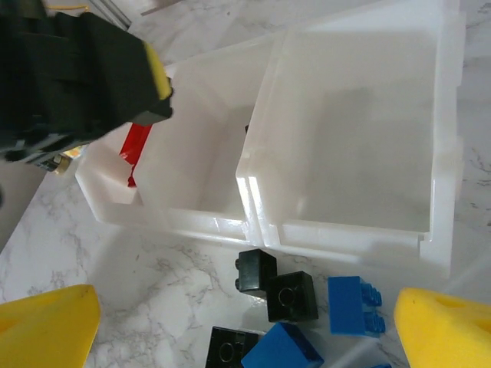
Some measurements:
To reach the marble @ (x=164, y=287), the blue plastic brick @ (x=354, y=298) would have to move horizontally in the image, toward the left.
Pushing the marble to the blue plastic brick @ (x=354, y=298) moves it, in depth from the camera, closer
